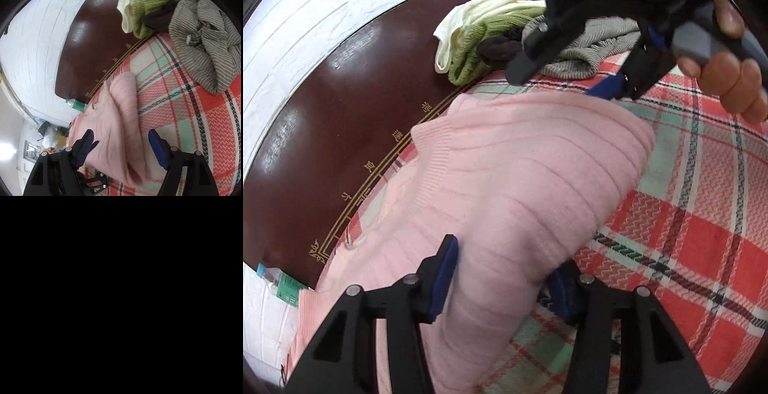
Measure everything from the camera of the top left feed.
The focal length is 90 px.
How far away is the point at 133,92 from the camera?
0.179 meters

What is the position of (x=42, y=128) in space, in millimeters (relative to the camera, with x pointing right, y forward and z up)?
(-1323, 1119, -382)

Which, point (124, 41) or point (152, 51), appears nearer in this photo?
point (152, 51)

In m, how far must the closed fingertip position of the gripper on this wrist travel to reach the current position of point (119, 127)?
0.025

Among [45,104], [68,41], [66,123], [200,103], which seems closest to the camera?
[200,103]

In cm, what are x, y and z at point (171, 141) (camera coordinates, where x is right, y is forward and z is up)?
(6.6, 10.3, -4.7)

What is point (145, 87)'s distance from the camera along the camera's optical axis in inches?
6.88

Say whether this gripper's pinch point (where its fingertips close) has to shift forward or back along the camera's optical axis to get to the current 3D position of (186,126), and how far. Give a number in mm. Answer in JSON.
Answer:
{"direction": "back", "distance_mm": 36}

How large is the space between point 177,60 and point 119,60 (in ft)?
0.798

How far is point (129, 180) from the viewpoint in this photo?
0.105m

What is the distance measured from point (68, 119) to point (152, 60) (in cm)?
111.3

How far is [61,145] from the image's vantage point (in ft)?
3.729

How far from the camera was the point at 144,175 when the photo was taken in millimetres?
109

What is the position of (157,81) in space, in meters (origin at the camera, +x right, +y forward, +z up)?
(0.065, 0.153, 0.044)

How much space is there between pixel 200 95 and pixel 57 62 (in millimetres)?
529

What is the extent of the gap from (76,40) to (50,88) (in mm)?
449

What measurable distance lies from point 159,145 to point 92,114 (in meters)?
0.305

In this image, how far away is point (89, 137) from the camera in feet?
0.320

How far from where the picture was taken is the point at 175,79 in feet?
0.400

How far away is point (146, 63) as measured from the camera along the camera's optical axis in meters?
0.193

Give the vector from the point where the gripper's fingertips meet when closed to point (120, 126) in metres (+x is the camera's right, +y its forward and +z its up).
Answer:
(-0.002, 0.026, 0.001)

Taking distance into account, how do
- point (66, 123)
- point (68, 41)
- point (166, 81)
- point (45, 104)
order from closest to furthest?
1. point (166, 81)
2. point (68, 41)
3. point (45, 104)
4. point (66, 123)

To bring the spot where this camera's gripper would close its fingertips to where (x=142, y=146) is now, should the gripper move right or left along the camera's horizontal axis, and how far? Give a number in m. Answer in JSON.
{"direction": "right", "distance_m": 0.033}

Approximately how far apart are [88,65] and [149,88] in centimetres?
29.7

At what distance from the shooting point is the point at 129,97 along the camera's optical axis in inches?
6.86

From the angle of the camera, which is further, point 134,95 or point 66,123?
point 66,123
